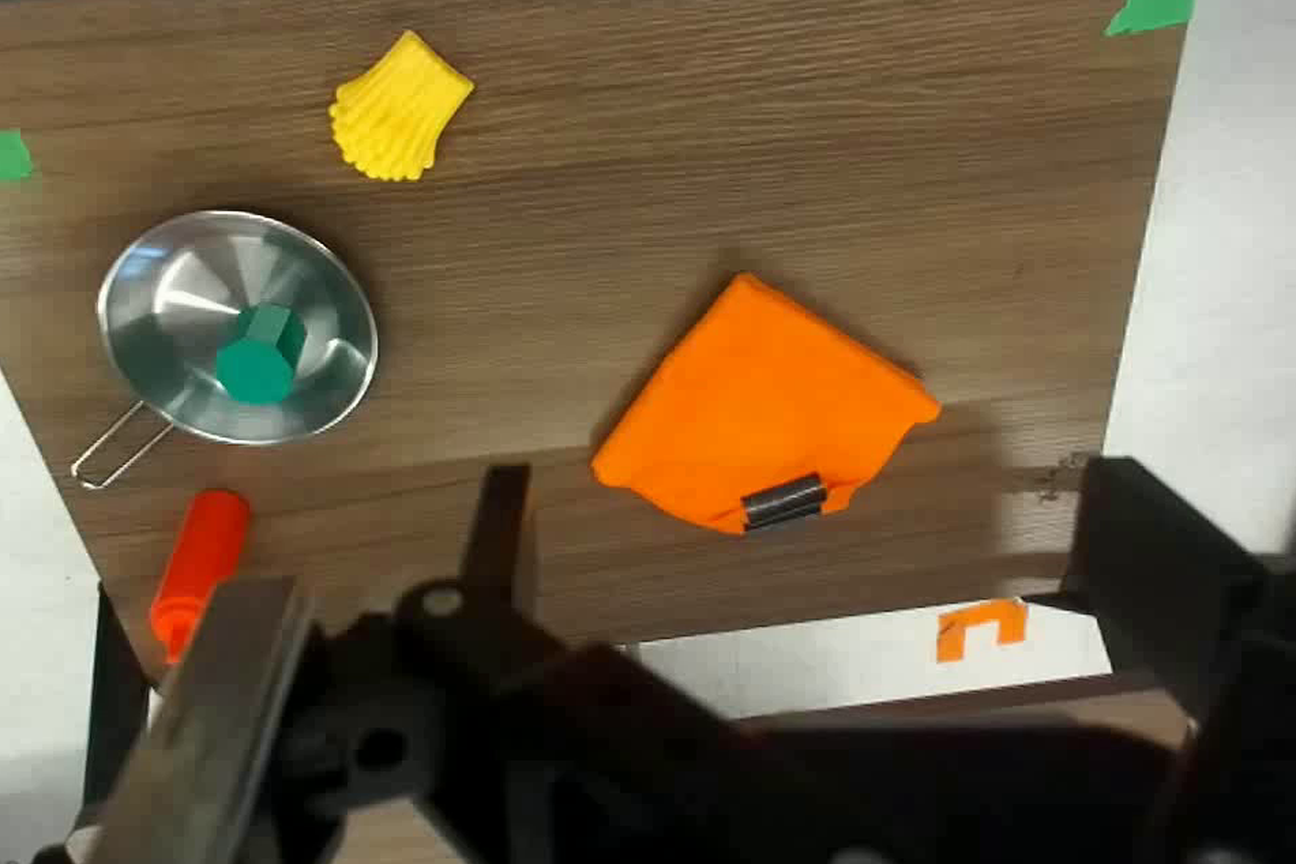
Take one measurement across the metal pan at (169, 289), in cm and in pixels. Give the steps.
Physical size: about 13.0 cm
Opposite edges: (177, 217), (234, 443)
Apparent size = sqrt((234 - 177)^2 + (443 - 217)^2) = 233 px
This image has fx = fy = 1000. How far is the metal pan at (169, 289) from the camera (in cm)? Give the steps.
Depth = focal length * physical size / apparent size = 1000 * 13.0 / 233 = 55.8 cm
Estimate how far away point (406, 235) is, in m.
0.52
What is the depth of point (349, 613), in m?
0.65
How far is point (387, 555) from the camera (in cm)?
63.0
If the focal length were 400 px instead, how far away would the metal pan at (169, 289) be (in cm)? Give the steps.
Depth = focal length * physical size / apparent size = 400 * 13.0 / 233 = 22.3 cm
